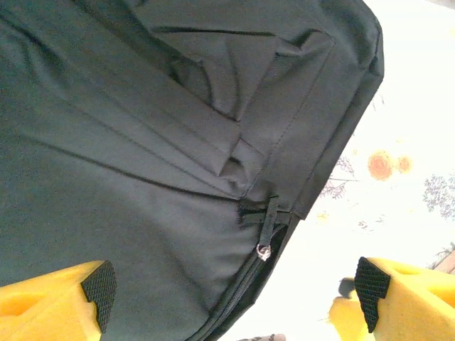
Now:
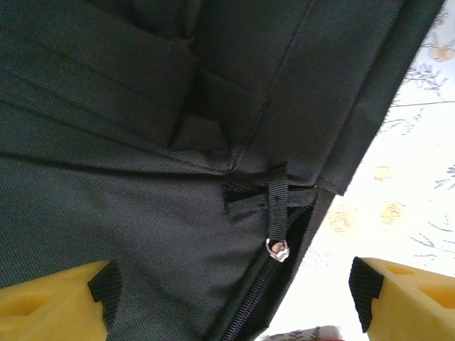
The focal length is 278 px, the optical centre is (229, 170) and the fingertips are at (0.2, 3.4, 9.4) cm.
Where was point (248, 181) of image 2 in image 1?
[253, 205]
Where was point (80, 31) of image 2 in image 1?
[187, 108]
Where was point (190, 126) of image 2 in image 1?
[230, 167]
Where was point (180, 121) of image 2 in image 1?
[226, 163]
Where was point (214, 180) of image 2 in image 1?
[233, 202]
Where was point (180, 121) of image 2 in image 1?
[226, 164]
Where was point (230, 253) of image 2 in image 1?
[232, 253]
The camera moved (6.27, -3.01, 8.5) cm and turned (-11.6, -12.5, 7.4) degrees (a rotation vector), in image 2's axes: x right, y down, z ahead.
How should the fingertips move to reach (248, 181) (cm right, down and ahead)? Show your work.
Same point in image 1: (253, 205)
Lens distortion: small
With the camera's turn undone = (253, 205) rotated by (11.6, 12.5, -7.4) degrees = (317, 141)
Shift in x = 317 - 248 = 69 px
Pixels from centre = 317 - 229 = 88 px
Depth = (focal length · move right - pixels from centre · move ahead) / shift = (278 · 6.27 - 88 · 8.5) / 69 = (1743.06 - 748) / 69 = 995.06 / 69 = 14.4 cm
Right of the camera = (x - centre x) · depth / focal length = (248 - 229) · 14.4 / 278 = 1.0 cm
Down from the camera = (y - centre y) · depth / focal length = (181 - 170) · 14.4 / 278 = 0.6 cm
Offset = (right, down, depth) - fingertips = (1.0, 0.6, 14.4) - (0.2, 3.4, 9.4) = (0.8, -2.8, 5.0) cm
If I closed now, would that point be between the fingertips? no
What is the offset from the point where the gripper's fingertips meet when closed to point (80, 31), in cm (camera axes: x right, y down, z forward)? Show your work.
Same point in image 1: (187, 108)
Lens distortion: small
With the camera's turn undone = (187, 108) rotated by (11.6, 12.5, -7.4) degrees = (235, 49)
Shift in x = 235 - 80 = 155 px
Pixels from centre = 235 - 229 = 6 px
Depth = (focal length · move right - pixels from centre · move ahead) / shift = (278 · 6.27 - 6 · 8.5) / 155 = (1743.06 - 51) / 155 = 1692.06 / 155 = 10.9 cm
Right of the camera = (x - centre x) · depth / focal length = (80 - 229) · 10.9 / 278 = -5.8 cm
Down from the camera = (y - centre y) · depth / focal length = (31 - 170) · 10.9 / 278 = -5.5 cm
Offset = (right, down, depth) - fingertips = (-5.8, -5.5, 10.9) - (0.2, 3.4, 9.4) = (-6.0, -8.9, 1.5) cm
If I closed now, would that point be between the fingertips? no
